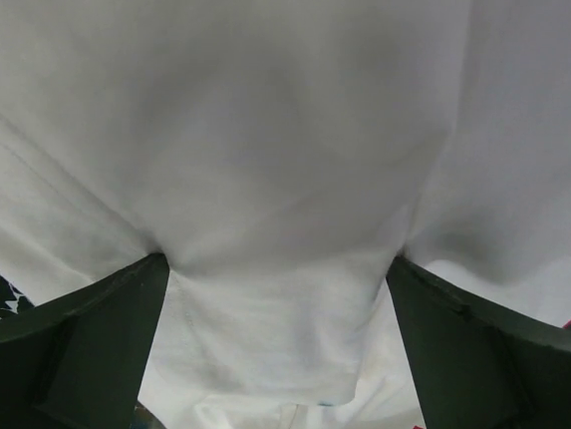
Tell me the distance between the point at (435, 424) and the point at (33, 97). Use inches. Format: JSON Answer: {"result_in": 5.6}
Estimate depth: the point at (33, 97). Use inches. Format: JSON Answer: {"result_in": 4.2}
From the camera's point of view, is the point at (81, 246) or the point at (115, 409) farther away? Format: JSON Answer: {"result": "point at (81, 246)"}
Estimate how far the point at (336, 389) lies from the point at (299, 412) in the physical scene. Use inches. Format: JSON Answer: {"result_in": 1.8}
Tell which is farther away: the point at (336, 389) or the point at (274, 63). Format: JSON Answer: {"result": "point at (336, 389)"}
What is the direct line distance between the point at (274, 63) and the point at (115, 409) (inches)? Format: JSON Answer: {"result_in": 4.0}
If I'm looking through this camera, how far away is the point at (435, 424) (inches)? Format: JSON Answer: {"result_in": 4.2}
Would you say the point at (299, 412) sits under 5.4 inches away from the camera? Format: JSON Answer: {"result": false}
